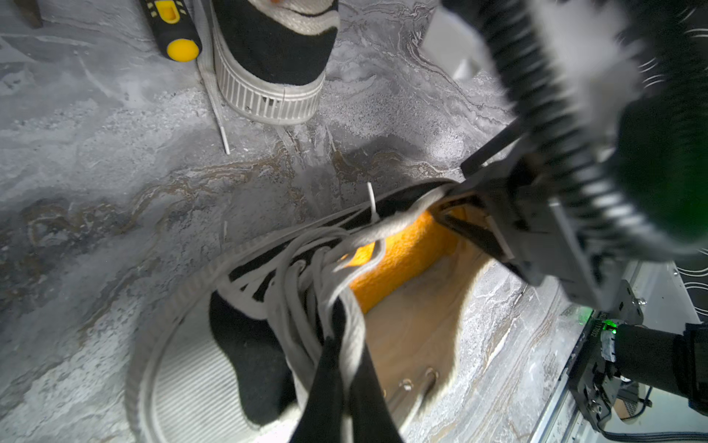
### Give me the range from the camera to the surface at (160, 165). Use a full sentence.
The surface at (160, 165) is at a depth of 16.1 cm.

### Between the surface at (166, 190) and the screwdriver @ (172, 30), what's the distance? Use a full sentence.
The 3D distance between the surface at (166, 190) and the screwdriver @ (172, 30) comes to 9.2 cm.

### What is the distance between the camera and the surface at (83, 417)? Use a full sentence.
From where the picture was taken, the surface at (83, 417) is about 13.2 cm away.

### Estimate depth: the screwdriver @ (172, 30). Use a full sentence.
The depth of the screwdriver @ (172, 30) is 15.0 cm.

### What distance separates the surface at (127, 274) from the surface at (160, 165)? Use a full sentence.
The actual distance between the surface at (127, 274) and the surface at (160, 165) is close to 6.5 cm.

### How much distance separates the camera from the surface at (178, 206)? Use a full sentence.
The image puts the surface at (178, 206) at a depth of 16.2 cm.

